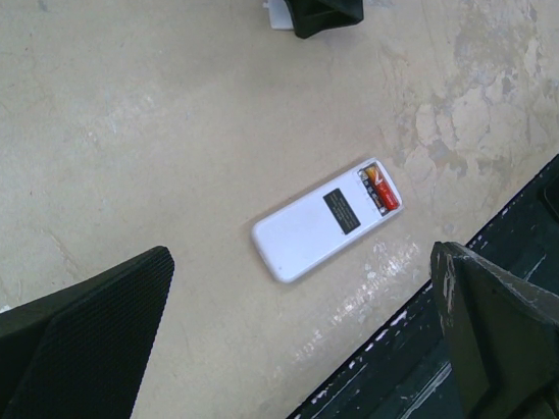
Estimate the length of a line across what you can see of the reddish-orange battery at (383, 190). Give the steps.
Real size ≈ 4.3 cm
Edge pixels: (369, 166), (394, 208)
Size in pixels = √((394 − 369)² + (208 − 166)²) = 49 px
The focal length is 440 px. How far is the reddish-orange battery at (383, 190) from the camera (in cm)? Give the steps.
Depth = focal length × real size ÷ size in pixels = 440 × 4.3 ÷ 49 = 38.6 cm
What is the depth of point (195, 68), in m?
0.367
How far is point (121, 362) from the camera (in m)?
0.111
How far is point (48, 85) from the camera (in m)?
0.326
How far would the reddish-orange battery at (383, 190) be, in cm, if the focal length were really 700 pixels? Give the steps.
Depth = focal length × real size ÷ size in pixels = 700 × 4.3 ÷ 49 = 61.4 cm
